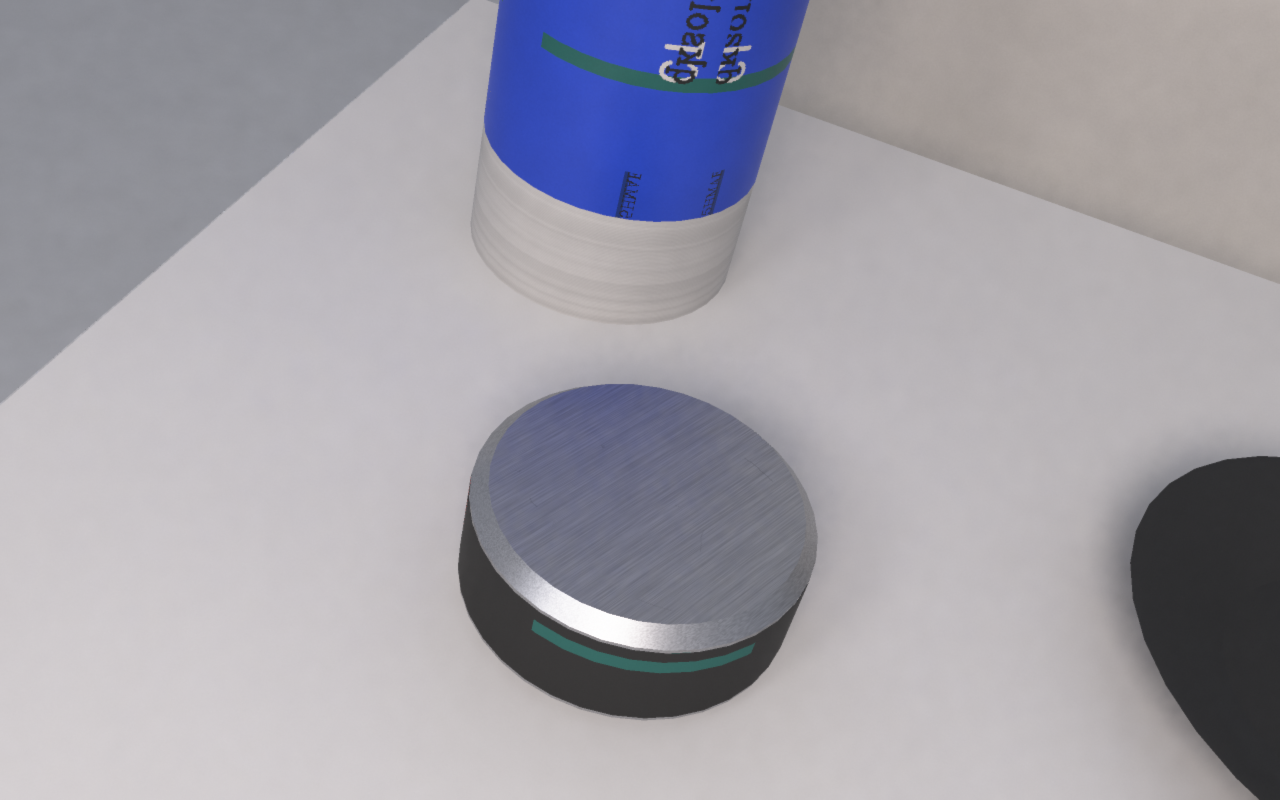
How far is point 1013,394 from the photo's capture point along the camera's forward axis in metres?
0.432

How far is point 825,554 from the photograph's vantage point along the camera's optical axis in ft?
1.195

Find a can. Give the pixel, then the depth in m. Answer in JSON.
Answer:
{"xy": [634, 550], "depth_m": 0.305}

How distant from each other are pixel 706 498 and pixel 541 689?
5.9 centimetres

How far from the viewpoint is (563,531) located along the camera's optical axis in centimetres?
30.5

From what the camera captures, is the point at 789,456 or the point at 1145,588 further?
the point at 789,456

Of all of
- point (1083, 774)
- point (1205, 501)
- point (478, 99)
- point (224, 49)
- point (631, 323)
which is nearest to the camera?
point (1083, 774)

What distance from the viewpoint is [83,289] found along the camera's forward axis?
1.460m

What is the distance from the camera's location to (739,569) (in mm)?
307

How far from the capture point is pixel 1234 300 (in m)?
0.499

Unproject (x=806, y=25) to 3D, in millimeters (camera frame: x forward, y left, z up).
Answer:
(614, -76, 172)

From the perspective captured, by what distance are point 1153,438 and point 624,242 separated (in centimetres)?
18.2

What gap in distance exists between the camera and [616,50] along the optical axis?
0.356 m

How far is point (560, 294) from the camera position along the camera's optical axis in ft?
1.355

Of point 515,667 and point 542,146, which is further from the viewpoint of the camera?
point 542,146

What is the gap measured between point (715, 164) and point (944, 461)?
0.367ft

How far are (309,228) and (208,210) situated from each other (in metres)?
1.258

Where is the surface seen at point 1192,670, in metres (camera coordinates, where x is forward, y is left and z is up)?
(0.341, -0.141, -0.069)
